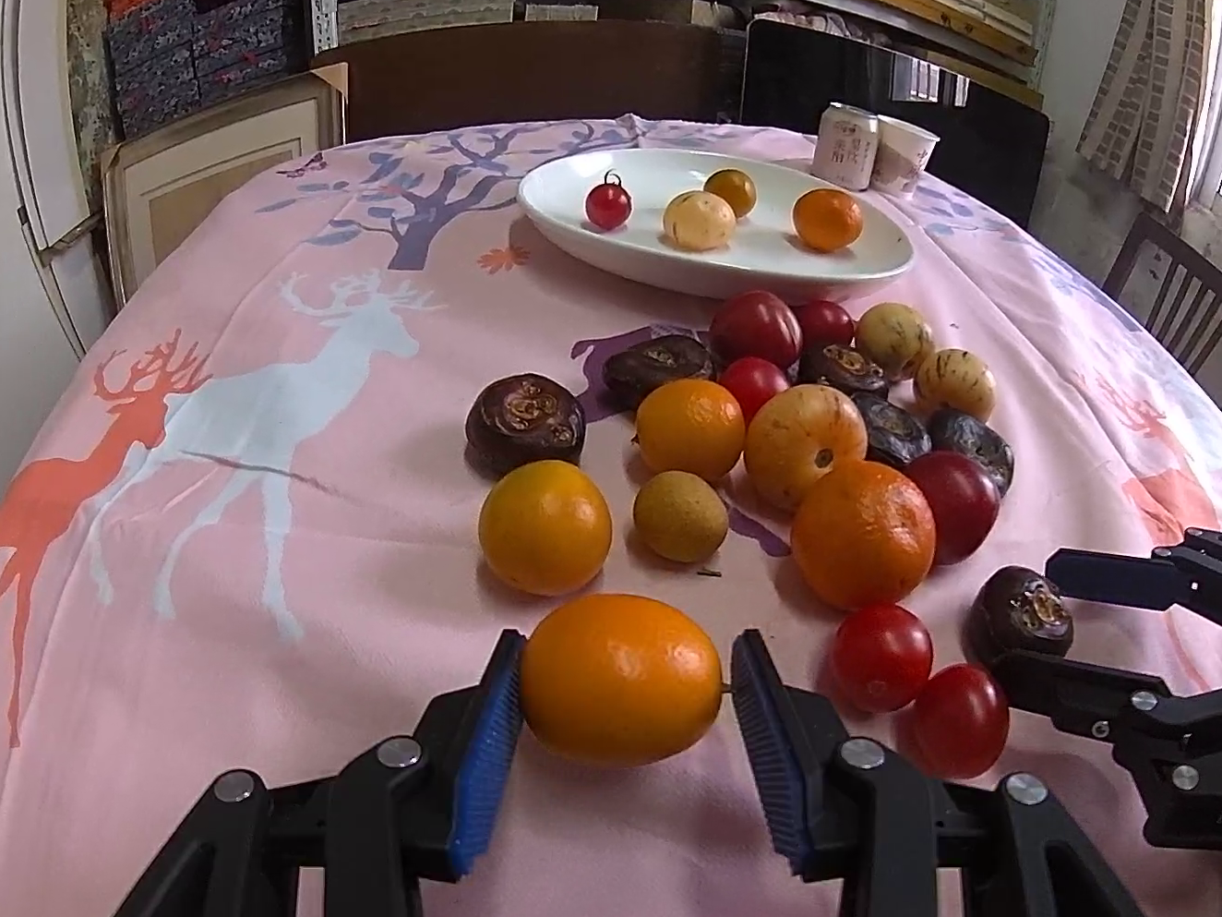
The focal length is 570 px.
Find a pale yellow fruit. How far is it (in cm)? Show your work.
Location: (680, 516)
Endpoints: (646, 483), (714, 552)
Size in the image = sqrt((714 - 646)^2 + (552 - 483)^2) = 97 px
Real size: about 2.9 cm
Distance = focal length * real size / size in the image = 570 * 2.9 / 97 = 17.0 cm
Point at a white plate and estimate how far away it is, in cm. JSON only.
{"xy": [557, 187], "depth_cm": 34.2}
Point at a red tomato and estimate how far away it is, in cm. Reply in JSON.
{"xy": [880, 657], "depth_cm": 13.2}
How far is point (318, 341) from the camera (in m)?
0.24
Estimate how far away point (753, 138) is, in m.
0.58
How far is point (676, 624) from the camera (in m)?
0.11
